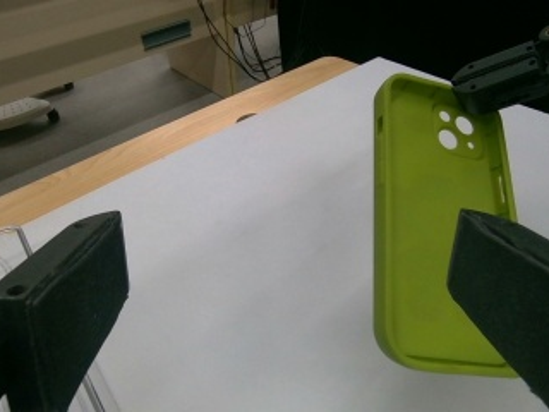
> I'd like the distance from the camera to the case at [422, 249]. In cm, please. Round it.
19
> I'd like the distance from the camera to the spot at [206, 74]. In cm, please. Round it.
185
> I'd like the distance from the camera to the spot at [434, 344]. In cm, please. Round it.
17
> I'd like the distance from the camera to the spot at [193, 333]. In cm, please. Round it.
27
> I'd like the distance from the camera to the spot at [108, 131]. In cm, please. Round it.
164
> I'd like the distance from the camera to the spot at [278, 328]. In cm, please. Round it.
27
